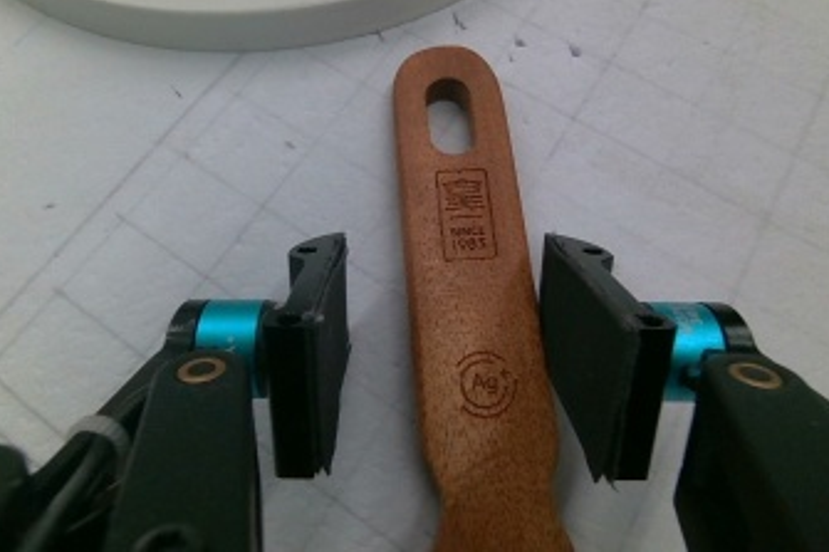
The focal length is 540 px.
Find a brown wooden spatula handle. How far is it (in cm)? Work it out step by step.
Location: (483, 387)
Edges: (411, 309), (534, 294)
Apparent span = sqrt((534 - 411)^2 + (309 - 294)^2) = 124 px
True span: about 2.4 cm
Distance from the camera = focal length * true span / apparent span = 540 * 2.4 / 124 = 10.5 cm
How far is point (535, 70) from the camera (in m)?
0.133
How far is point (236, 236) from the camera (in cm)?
11.6
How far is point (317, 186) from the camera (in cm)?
12.1
